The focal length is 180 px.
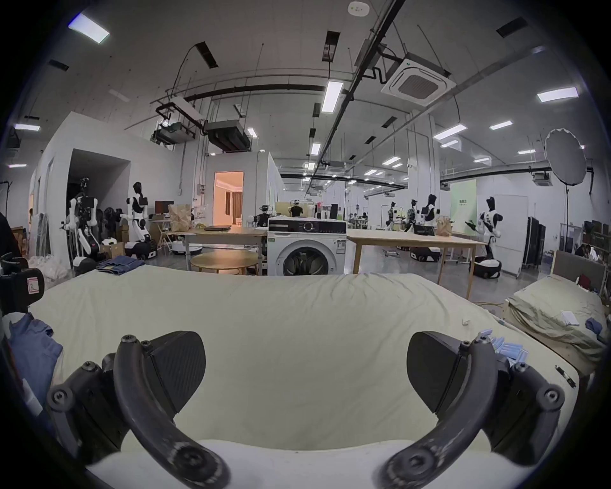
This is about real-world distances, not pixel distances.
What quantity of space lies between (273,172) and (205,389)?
7.688 m

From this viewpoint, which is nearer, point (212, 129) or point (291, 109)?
point (212, 129)

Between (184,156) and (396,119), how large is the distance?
27.288 ft

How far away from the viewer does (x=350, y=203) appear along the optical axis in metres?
7.710

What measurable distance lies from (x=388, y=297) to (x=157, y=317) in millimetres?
816

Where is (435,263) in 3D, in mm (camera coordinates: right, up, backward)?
(2927, -423, -3385)

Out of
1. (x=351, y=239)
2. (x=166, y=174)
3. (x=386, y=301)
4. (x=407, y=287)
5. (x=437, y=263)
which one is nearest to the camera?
(x=386, y=301)

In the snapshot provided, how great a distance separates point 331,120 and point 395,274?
26.762 ft

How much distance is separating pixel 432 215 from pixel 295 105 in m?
6.167

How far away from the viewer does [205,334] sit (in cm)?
38.9

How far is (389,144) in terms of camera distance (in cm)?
682.7

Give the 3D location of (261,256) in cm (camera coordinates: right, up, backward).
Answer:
(-40.3, -10.9, -164.0)

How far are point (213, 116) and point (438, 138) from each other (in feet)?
24.114

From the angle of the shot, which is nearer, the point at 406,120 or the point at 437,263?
the point at 437,263

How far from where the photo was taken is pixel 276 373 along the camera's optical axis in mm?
298

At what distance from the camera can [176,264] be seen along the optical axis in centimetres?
269.8

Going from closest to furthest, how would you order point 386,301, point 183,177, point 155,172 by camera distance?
point 386,301 → point 155,172 → point 183,177

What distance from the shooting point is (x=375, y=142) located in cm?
804.7

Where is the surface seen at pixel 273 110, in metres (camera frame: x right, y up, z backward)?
(-1.297, 5.442, -6.007)

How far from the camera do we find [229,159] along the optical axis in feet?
18.661

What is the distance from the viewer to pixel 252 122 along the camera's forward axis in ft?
21.796

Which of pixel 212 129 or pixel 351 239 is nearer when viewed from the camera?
pixel 351 239

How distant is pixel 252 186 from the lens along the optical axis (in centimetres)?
592.9
